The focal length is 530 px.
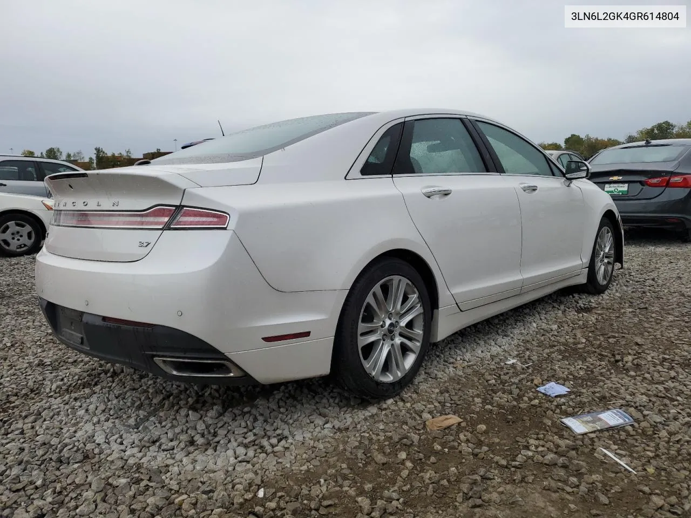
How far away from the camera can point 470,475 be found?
214 cm

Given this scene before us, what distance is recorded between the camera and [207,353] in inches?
83.8

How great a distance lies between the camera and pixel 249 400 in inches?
111

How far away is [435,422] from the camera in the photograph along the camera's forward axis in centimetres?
257

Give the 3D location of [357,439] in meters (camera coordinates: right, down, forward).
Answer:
(0.06, 0.83, 2.44)

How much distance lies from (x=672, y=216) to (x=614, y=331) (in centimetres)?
422

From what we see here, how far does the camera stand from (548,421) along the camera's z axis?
2543mm

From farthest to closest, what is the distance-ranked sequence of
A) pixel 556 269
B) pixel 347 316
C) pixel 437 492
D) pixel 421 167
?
pixel 556 269 > pixel 421 167 > pixel 347 316 > pixel 437 492

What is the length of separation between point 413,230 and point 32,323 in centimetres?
345

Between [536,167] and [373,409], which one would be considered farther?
[536,167]

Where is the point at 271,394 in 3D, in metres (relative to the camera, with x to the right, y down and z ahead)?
(-0.40, 0.73, 2.87)

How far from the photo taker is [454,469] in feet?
7.16

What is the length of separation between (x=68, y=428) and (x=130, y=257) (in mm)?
1051

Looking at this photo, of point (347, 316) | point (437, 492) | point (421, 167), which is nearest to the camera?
point (437, 492)

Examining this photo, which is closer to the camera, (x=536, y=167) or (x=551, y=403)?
(x=551, y=403)

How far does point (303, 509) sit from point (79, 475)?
0.98m

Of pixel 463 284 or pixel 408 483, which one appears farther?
pixel 463 284

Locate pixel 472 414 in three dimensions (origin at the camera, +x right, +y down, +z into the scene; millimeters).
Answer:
(631, 774, 2648)

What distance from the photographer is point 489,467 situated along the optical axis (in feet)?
7.20

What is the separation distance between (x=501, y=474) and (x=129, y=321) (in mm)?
1635

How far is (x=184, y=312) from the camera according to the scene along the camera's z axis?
2068 millimetres

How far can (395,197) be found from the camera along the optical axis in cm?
272

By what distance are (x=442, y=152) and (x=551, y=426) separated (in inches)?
65.6
